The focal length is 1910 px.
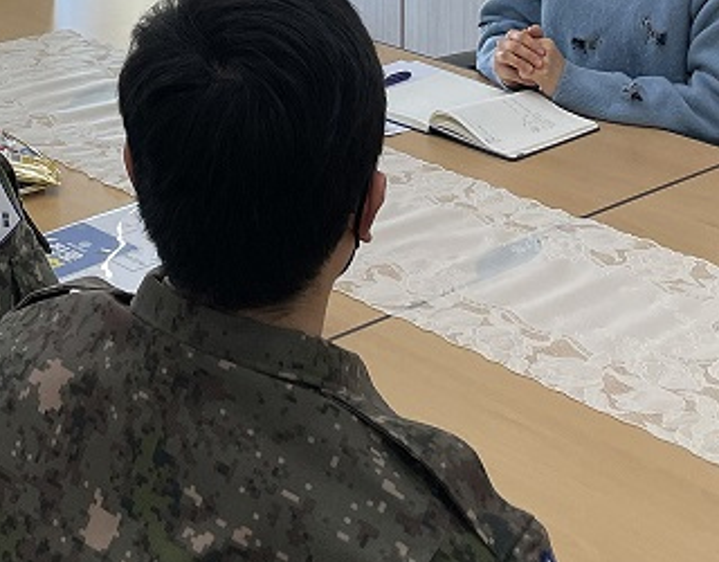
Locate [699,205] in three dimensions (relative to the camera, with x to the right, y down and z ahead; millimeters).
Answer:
(452, -102, 2603)

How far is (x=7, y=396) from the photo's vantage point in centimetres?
125

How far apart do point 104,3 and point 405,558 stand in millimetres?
2574

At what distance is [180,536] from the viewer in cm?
116

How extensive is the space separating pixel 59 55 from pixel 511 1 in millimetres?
780

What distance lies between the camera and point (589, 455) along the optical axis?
1.91m

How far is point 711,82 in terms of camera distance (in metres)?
2.94

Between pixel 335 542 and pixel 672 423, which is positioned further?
pixel 672 423

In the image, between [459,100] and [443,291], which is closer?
[443,291]

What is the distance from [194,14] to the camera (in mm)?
1194

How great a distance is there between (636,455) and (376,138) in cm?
78

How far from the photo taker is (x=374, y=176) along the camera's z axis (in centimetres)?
123

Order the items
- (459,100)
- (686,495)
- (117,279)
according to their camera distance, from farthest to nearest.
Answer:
(459,100) > (117,279) > (686,495)

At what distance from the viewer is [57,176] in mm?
2633

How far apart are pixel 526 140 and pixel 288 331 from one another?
165cm

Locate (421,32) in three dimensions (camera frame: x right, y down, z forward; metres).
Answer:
(0.15, -0.62, 4.78)

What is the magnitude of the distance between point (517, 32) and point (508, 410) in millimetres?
1152

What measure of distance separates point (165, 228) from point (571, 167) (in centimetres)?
161

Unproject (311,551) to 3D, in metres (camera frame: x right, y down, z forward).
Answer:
(-0.03, 0.16, 1.14)

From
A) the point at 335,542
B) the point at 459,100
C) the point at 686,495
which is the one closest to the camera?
the point at 335,542

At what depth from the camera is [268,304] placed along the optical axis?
1227 mm

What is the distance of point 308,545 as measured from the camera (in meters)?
1.15
